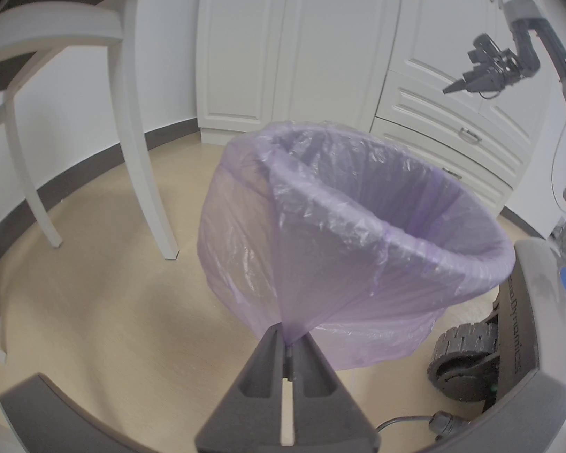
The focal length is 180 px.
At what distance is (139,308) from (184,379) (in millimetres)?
136

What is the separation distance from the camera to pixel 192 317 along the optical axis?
9.31 inches

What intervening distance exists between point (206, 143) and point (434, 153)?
106.1 cm

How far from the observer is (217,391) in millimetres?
166

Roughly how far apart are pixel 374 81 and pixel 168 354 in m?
0.898

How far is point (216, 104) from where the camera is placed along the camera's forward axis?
712 mm

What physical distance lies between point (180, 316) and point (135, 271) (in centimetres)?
13.8

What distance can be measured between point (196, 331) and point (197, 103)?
0.953 meters

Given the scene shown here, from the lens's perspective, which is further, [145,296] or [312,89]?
[312,89]

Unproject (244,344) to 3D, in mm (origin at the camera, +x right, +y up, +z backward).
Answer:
(-54, -164, -220)

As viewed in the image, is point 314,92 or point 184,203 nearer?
point 184,203

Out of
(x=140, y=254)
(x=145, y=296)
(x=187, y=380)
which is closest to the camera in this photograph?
(x=187, y=380)

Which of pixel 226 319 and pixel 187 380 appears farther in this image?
pixel 226 319

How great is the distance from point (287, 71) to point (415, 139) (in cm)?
55.1

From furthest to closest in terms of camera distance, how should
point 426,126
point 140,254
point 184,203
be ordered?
point 426,126 > point 184,203 > point 140,254

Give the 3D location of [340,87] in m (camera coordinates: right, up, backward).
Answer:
(0.209, 0.512, -0.548)

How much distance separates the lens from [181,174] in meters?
0.578

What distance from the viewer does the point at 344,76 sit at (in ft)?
1.699

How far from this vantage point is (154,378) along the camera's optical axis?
15.7 cm

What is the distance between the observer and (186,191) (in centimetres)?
49.7

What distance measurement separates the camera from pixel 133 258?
293mm

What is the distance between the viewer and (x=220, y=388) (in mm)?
169

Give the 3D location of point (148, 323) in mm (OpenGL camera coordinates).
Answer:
(-205, -145, -212)
